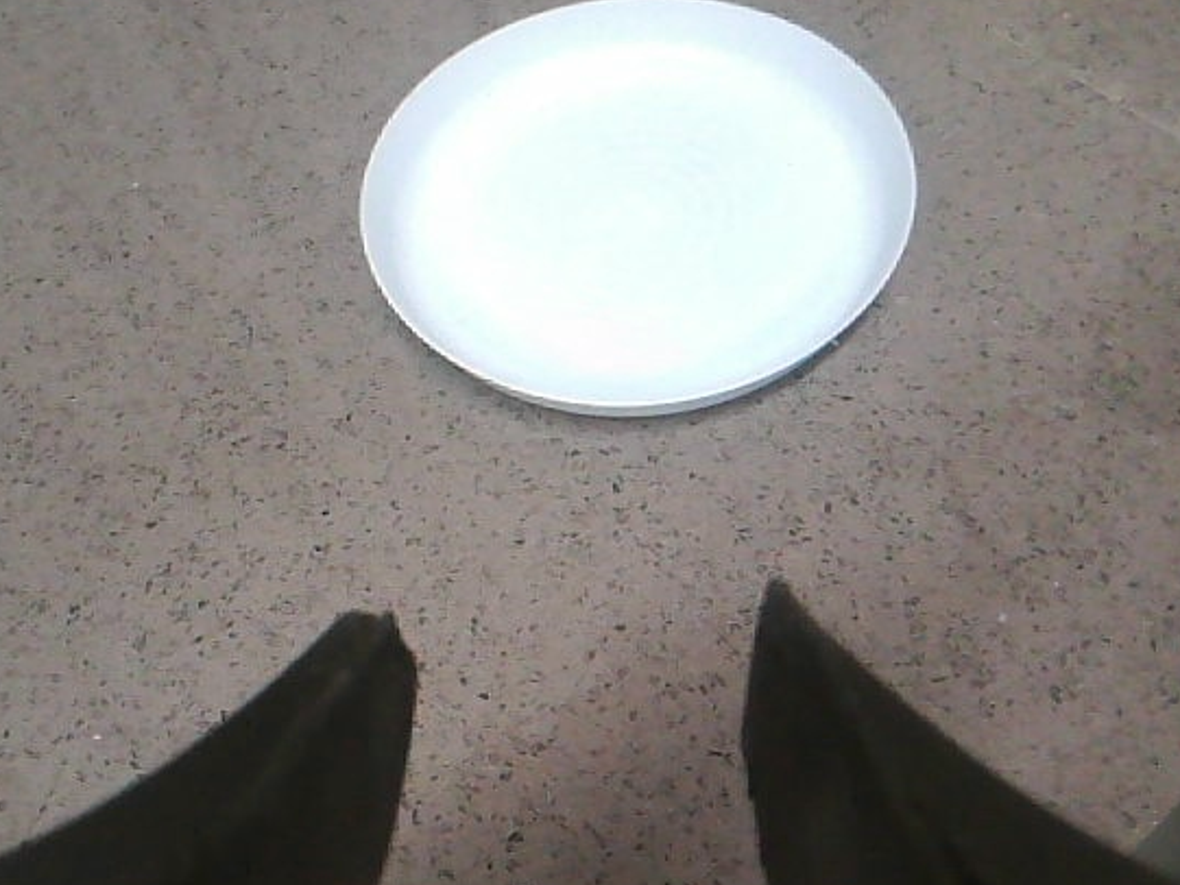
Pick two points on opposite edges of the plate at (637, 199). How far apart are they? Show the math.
Real size: about 18.2 cm
Opposite edges: (360, 204), (912, 204)
Size in pixels = 912 - 360 = 552 px
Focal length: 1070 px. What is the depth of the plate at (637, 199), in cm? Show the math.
Distance = focal length * real size / size in pixels = 1070 * 18.2 / 552 = 35.3 cm
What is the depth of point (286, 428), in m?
0.341
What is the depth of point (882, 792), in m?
0.085
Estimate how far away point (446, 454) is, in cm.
33.0
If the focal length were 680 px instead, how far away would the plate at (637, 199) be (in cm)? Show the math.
Distance = focal length * real size / size in pixels = 680 * 18.2 / 552 = 22.4 cm
